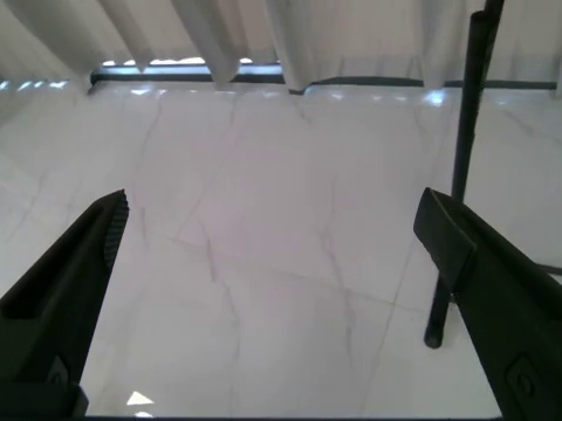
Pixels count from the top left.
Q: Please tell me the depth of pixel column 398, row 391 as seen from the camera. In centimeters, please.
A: Looks like 95.3 centimeters.
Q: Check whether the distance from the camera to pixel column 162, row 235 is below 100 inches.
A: Yep
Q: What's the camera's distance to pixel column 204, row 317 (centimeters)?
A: 117.7 centimeters.
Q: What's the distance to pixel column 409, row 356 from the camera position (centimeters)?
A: That's 99.4 centimeters.
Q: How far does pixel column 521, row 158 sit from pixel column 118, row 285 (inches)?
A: roughly 55.0 inches
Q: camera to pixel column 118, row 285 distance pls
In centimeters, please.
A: It's roughly 131.3 centimeters from the lens.
